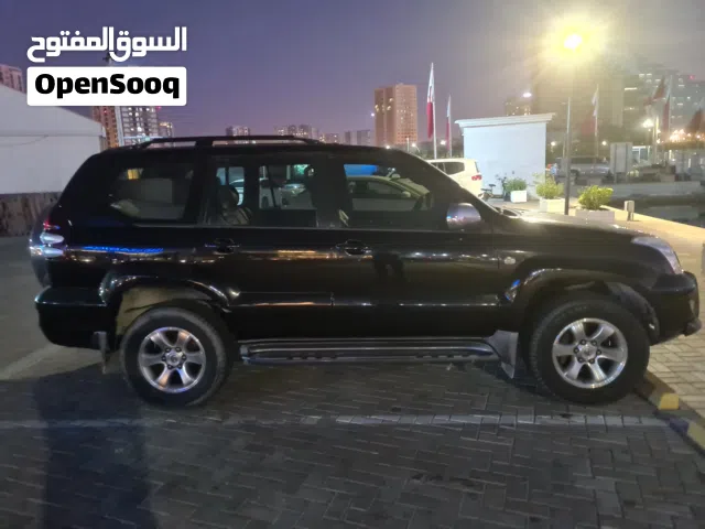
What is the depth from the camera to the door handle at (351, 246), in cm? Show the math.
Opposite edges: (336, 249), (370, 249)
True size across the line of sight ≈ 21.7 cm
Apparent size = 370 − 336 = 34 px
Focal length ≈ 530 px
Depth = focal length × true size ÷ apparent size = 530 × 21.7 ÷ 34 = 338.3 cm
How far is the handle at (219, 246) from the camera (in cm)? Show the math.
Opposite edges: (205, 246), (237, 246)
True size across the line of sight ≈ 21.2 cm
Apparent size = 237 − 205 = 32 px
Depth = focal length × true size ÷ apparent size = 530 × 21.2 ÷ 32 = 351.1 cm
